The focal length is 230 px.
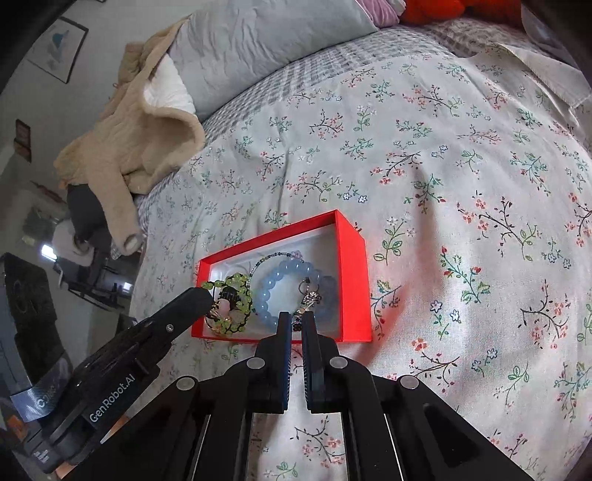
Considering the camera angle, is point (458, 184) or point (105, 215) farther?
point (105, 215)

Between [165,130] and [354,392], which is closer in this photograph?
[354,392]

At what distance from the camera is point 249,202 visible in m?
0.345

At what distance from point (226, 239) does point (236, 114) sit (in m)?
0.328

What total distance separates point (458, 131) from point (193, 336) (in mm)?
385

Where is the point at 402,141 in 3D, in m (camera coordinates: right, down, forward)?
(0.127, -0.145, 0.228)

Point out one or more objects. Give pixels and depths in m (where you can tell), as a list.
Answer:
- small dark bead (296, 322)
- beige blanket (147, 140): 0.672 m
- small silver charm (310, 297): 0.170 m
- blue bead bracelet (281, 277)
- green bead bracelet (237, 307)
- red box (352, 273): 0.157 m

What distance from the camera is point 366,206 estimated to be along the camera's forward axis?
0.696 feet

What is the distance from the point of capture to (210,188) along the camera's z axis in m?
0.446

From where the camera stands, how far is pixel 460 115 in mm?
188

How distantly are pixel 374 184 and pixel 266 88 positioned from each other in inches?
16.80

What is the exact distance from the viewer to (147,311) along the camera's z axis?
1.371ft

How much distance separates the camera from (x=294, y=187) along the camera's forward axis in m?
0.284

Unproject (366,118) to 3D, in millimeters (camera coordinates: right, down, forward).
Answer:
(97, -198, 264)

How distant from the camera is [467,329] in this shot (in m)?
0.130

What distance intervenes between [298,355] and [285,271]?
7.5 cm

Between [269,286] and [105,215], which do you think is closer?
[269,286]

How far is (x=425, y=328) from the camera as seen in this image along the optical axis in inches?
5.54
